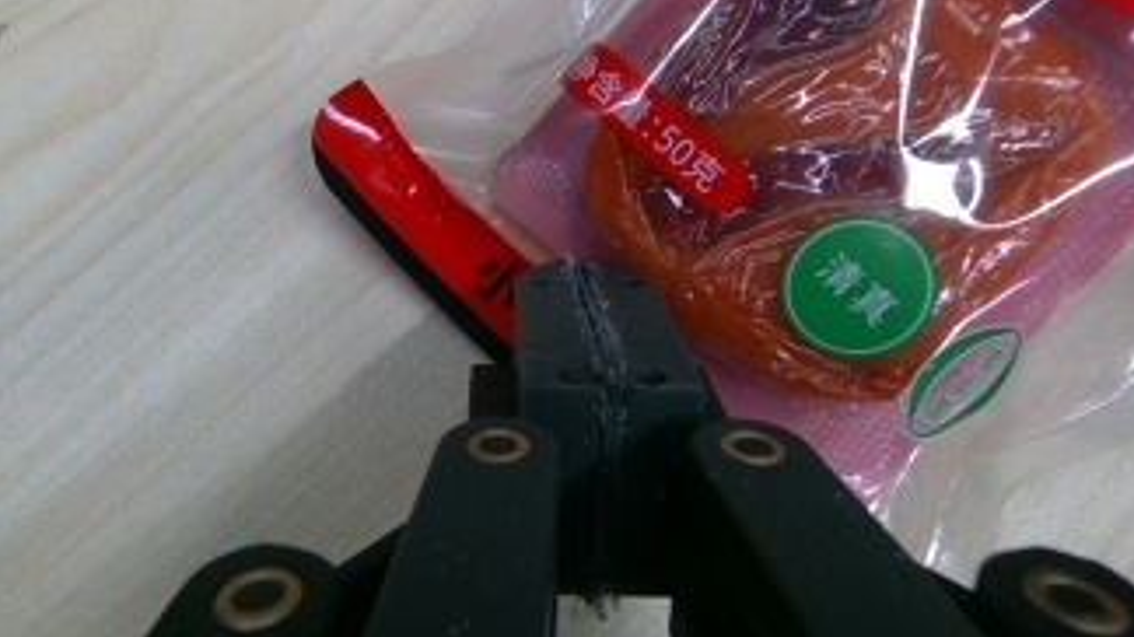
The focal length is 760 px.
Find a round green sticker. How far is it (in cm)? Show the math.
Position in the image: (855, 285)
Edges: (806, 236), (908, 337)
Size in the image = √((908 - 806)² + (337 - 236)²) = 144 px
True size ≈ 2.0 cm
Distance from the camera = focal length × true size / size in the image = 760 × 2.0 / 144 = 10.6 cm
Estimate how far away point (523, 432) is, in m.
0.070
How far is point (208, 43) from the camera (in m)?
0.126
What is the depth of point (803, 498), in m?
0.062
